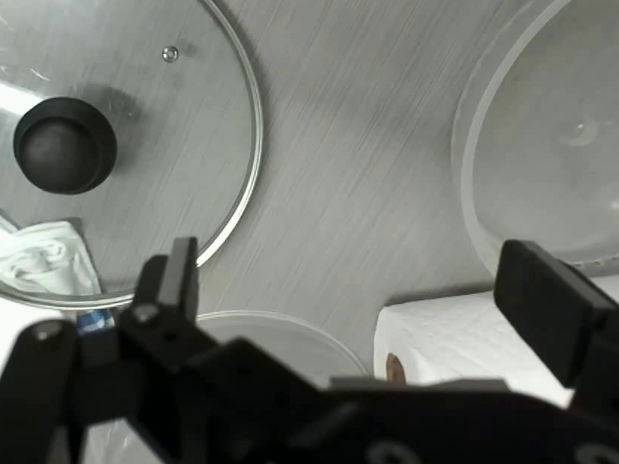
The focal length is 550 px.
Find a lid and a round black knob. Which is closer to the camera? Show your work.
Lid: at (43, 21), depth ≈ 32.7 cm
Round black knob: at (63, 141), depth ≈ 29.5 cm
Compare the depths: 29.5 < 32.7
Answer: round black knob
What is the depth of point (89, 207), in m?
0.38
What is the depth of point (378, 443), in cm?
7.4
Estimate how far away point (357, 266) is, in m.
0.41
